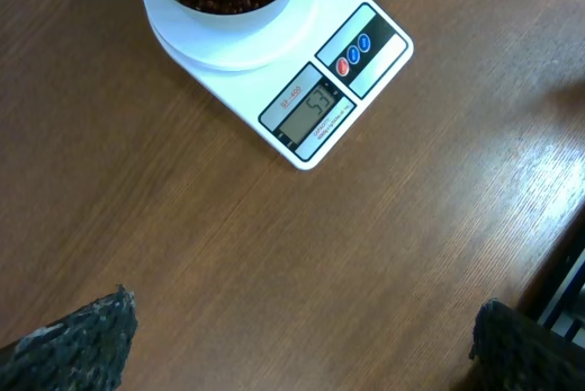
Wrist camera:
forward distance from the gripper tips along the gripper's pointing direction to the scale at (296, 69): 25 centimetres
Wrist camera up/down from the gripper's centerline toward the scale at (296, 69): up
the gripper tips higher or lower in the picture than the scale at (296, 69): lower
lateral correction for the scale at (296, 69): left
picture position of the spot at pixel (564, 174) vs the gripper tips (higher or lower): higher
